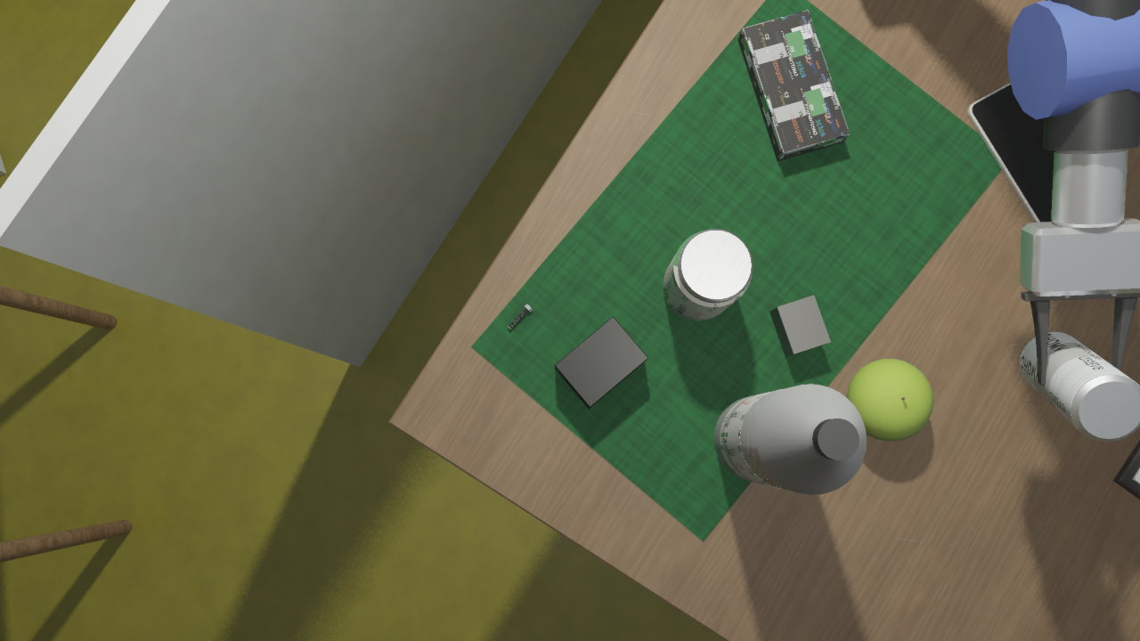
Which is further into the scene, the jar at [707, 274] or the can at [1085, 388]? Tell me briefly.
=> The jar is further away.
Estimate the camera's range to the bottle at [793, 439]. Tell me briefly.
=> Depth: 0.744 m.
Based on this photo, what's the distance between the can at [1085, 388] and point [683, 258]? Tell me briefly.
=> Approximately 0.345 m.
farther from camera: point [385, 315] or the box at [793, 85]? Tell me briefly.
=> That would be point [385, 315].
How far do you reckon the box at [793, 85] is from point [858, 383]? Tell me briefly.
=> Looks like 0.317 m.
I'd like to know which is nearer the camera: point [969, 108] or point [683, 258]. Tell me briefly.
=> I'd say point [683, 258].
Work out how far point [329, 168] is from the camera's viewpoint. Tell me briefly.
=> About 1.131 m.
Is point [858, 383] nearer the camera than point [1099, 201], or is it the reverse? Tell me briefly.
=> I'd say point [1099, 201].
